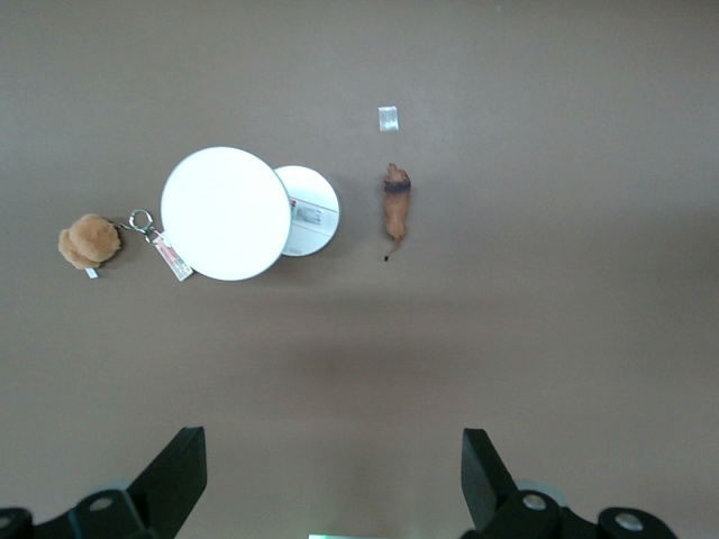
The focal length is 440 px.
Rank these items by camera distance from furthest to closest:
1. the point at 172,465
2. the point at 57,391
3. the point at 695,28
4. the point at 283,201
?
the point at 57,391 → the point at 695,28 → the point at 283,201 → the point at 172,465

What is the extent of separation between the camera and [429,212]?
596 millimetres

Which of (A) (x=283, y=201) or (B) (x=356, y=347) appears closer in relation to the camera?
(A) (x=283, y=201)

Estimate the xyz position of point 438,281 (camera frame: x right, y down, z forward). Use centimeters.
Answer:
(10.6, 1.0, 61.2)

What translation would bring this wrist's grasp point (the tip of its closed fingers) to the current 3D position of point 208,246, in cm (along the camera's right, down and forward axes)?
(-12.7, -8.7, 22.2)

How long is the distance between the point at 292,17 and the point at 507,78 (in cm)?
28.8

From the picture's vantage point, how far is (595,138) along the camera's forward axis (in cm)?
57.2

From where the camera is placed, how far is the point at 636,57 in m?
0.553

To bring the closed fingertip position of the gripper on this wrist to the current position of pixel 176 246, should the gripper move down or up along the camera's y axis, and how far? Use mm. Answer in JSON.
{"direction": "up", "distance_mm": 87}

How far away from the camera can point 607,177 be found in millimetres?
581

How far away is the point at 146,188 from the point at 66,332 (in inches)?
9.98

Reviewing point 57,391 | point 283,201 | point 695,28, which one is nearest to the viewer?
point 283,201

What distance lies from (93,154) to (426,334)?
527 millimetres

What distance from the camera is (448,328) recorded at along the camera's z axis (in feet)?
2.046

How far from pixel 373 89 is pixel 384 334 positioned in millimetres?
335

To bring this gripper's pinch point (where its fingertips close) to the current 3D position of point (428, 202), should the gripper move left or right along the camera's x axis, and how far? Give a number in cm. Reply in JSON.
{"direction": "right", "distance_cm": 10.0}

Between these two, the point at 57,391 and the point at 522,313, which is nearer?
the point at 522,313

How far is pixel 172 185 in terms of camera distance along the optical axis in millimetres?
378

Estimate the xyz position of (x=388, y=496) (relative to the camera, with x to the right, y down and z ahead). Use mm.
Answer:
(39, 347, 675)

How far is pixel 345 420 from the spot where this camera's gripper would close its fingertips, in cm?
51.5

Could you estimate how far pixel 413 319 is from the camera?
0.623 meters

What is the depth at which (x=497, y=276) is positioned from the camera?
23.96 inches

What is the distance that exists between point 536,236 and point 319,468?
472 millimetres

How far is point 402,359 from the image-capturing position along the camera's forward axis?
2.080 ft

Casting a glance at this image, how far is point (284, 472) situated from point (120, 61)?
24.85 inches

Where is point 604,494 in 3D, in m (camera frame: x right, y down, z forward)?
(0.372, 0.339, 0.663)

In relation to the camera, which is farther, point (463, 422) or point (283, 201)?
point (463, 422)
